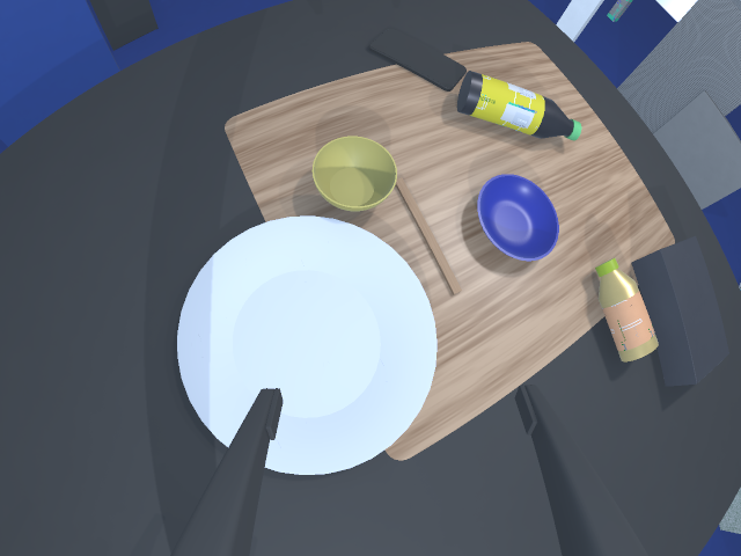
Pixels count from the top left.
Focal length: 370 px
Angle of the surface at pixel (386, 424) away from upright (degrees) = 76
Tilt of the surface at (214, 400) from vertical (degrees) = 76
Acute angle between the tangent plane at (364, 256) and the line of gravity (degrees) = 76
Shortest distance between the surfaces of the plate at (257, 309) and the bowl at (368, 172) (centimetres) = 1.2
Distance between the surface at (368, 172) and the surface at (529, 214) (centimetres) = 20.5
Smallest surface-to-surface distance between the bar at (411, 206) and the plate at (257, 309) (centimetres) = 3.6
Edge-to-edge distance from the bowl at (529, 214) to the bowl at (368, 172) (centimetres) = 9.6
